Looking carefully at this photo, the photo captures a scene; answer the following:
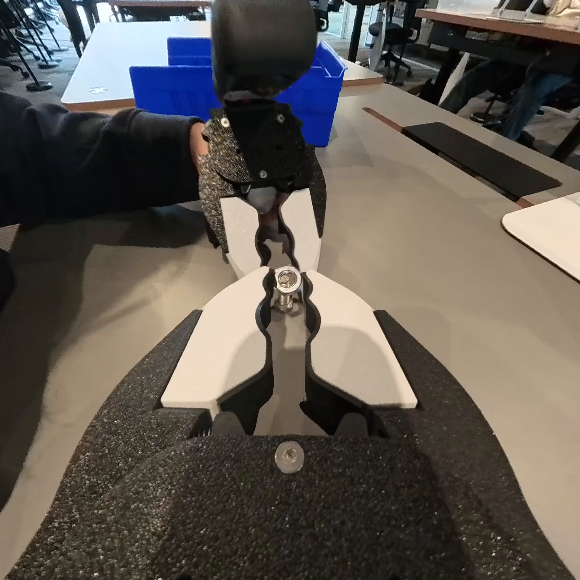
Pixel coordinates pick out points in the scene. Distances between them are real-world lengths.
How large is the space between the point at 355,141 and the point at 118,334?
0.457 m

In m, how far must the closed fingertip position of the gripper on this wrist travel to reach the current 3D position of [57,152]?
0.264

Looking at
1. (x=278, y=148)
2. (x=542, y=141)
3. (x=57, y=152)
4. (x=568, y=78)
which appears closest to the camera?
(x=278, y=148)

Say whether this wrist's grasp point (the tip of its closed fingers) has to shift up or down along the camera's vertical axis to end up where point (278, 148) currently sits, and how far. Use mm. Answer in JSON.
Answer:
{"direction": "up", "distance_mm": 97}

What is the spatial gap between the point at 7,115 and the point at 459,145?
59.6 cm

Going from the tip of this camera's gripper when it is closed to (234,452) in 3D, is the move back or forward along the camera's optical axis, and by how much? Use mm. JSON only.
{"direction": "back", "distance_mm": 94}

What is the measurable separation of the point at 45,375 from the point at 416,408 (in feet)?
0.777

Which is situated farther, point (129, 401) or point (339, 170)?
point (339, 170)

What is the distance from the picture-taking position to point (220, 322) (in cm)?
8.8

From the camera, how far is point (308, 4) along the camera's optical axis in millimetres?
97

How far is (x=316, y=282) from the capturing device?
11.1cm

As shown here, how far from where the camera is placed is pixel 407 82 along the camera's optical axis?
3256mm

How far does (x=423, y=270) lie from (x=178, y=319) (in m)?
0.236

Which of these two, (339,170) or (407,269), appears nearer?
(407,269)

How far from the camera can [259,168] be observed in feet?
0.592

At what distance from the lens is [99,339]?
0.192 meters

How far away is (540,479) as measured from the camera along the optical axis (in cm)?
14.4

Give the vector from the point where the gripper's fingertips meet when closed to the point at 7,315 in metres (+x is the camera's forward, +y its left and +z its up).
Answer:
(0.059, 0.235, -0.031)

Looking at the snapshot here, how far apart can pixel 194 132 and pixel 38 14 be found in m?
6.438

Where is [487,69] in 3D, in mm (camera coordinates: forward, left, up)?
(1557, -1263, 1414)

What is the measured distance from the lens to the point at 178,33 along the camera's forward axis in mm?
1011

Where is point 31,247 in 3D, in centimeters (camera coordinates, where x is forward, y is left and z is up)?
(25.0, 26.6, 4.4)

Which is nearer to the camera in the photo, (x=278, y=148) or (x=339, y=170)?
(x=278, y=148)

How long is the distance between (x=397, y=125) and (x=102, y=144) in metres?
0.503

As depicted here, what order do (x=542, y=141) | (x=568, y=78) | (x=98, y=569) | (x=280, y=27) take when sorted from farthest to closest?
1. (x=542, y=141)
2. (x=568, y=78)
3. (x=280, y=27)
4. (x=98, y=569)

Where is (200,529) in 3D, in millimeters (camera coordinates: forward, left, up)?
(40, 15, -39)

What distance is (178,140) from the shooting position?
0.224m
